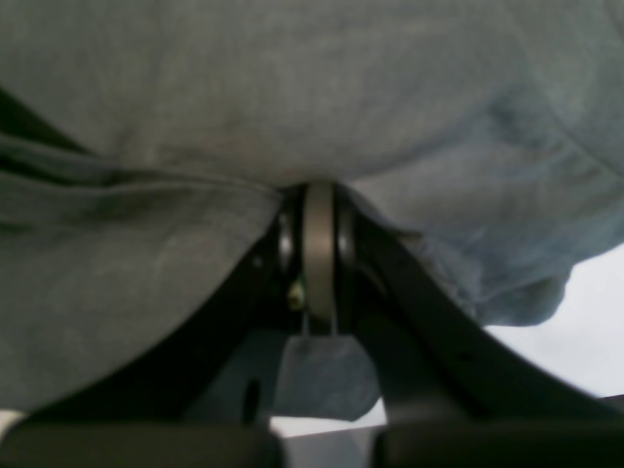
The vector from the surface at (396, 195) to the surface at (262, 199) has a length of 1.8 inches.
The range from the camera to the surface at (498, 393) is 2.0 inches.
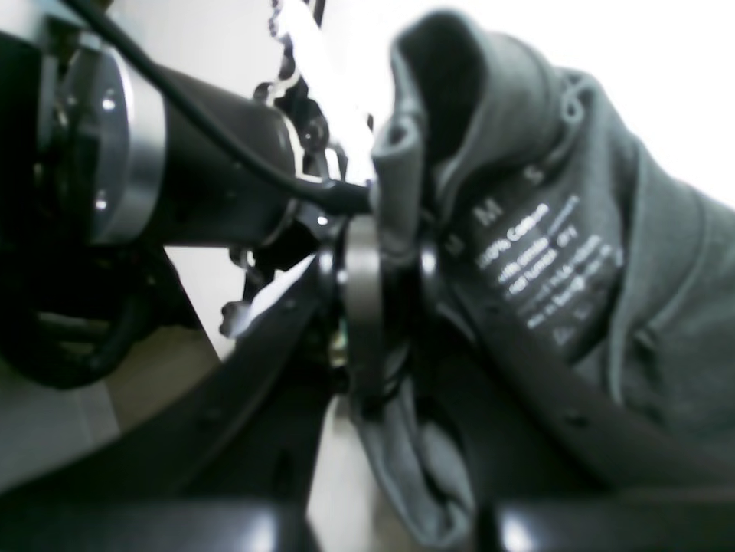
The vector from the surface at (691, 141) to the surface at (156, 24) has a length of 16.6 inches.
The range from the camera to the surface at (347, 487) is 9.5 inches.
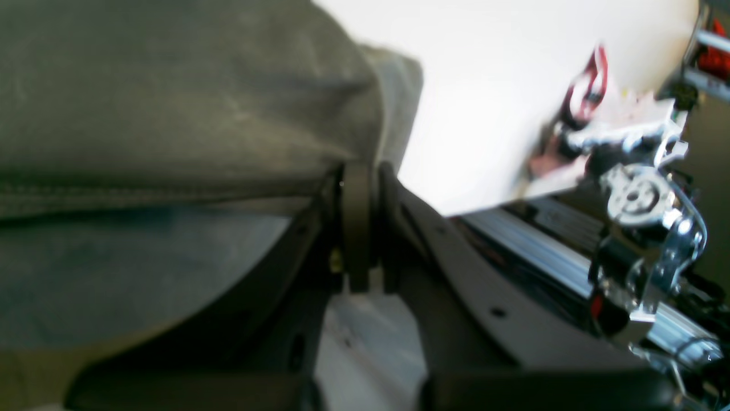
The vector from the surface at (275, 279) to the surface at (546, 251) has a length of 32.2 inches.
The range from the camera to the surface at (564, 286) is 27.3 inches.
